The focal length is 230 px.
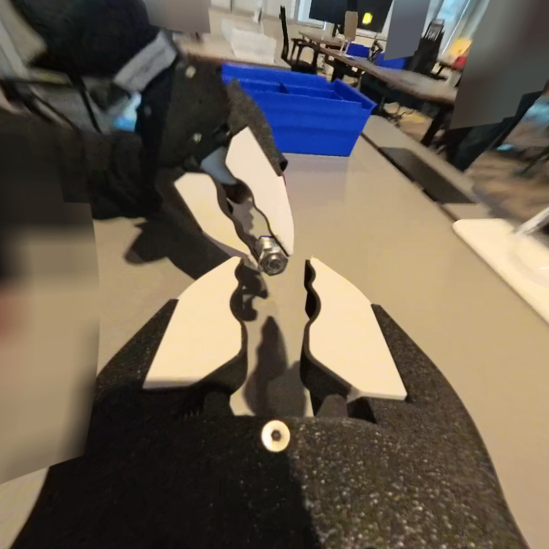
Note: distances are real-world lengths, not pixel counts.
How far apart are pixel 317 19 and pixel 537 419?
21.433 ft

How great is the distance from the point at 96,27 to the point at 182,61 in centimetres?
7.1

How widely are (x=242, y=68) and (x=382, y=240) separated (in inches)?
19.87

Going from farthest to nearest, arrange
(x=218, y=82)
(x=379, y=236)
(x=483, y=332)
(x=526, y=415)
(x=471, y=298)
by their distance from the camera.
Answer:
(x=379, y=236), (x=471, y=298), (x=483, y=332), (x=526, y=415), (x=218, y=82)

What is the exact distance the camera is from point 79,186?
0.258 metres

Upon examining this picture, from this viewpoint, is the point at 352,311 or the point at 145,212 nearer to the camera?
the point at 352,311

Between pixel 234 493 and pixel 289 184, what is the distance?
41.7cm

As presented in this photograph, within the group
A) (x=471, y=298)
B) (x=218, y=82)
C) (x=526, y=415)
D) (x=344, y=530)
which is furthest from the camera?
(x=471, y=298)

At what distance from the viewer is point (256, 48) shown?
1.554 m

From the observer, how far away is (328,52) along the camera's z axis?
3.016m

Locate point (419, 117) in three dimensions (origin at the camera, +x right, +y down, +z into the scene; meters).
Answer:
(2.708, -2.932, 4.298)

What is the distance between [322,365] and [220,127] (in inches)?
6.56

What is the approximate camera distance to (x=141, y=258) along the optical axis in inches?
9.92

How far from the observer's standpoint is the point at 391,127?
2.420ft

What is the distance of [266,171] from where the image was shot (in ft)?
0.525

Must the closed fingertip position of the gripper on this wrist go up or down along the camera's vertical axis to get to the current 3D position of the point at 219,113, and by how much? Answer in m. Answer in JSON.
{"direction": "up", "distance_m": 0.099}

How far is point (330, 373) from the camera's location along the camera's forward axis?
66mm

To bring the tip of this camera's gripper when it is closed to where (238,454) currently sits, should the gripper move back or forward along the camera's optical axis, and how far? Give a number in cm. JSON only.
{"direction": "back", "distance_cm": 9.7}

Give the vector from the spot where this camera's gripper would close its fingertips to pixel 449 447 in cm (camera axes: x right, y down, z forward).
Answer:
(3.9, 4.9, -9.3)

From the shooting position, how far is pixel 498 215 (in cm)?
44.2

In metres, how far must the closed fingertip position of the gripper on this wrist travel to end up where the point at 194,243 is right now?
0.168

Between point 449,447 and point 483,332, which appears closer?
point 449,447

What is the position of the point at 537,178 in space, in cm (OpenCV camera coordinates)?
(346.9, -126.2, 303.9)

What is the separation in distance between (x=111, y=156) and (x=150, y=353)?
27.1 cm

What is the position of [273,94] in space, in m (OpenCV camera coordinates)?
(-0.002, -0.309, 0.395)

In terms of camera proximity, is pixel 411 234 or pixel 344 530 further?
pixel 411 234

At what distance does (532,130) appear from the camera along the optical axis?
13.841 feet
